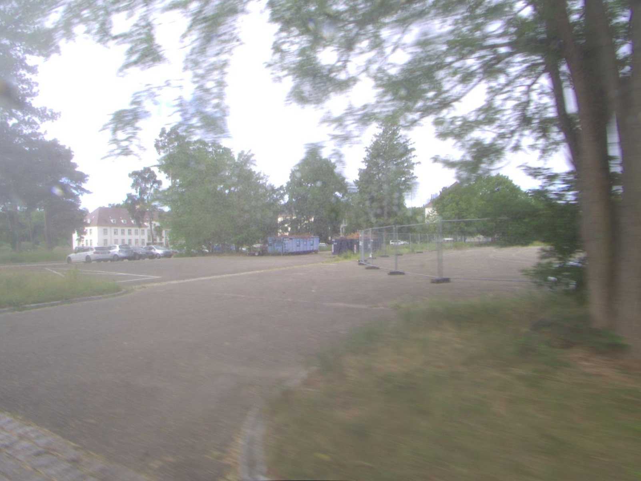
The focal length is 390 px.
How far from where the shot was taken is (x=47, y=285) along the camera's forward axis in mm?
10955

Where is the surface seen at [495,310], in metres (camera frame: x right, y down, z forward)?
(2.67, 1.02, 6.14)

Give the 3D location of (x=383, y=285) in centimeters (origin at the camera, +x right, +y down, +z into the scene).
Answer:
(204, 142, 1301)

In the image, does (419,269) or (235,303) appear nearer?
(235,303)

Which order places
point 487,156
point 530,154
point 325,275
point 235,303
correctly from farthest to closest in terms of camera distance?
1. point 325,275
2. point 235,303
3. point 487,156
4. point 530,154

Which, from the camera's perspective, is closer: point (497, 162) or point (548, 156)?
point (548, 156)

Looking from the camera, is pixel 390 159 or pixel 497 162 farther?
pixel 497 162

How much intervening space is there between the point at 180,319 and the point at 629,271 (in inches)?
269

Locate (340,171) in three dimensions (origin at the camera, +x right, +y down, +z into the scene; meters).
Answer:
(0.21, -0.72, 4.31)

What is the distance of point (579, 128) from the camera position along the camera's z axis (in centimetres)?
420

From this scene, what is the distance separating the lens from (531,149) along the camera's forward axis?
26.1ft

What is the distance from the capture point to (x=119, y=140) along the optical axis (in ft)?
11.3

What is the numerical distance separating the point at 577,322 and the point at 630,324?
65 cm

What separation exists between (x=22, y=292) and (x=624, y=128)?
12731mm

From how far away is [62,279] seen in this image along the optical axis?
12.7m

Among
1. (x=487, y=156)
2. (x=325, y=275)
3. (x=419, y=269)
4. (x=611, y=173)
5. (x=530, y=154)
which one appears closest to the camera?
(x=611, y=173)

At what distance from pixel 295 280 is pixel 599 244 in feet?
38.3

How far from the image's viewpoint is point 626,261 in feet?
12.3

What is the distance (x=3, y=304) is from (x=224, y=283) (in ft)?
21.8

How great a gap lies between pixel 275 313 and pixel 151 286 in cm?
773

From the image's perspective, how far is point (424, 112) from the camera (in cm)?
197

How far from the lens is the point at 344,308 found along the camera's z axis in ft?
28.9

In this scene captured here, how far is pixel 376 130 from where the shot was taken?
6.06ft
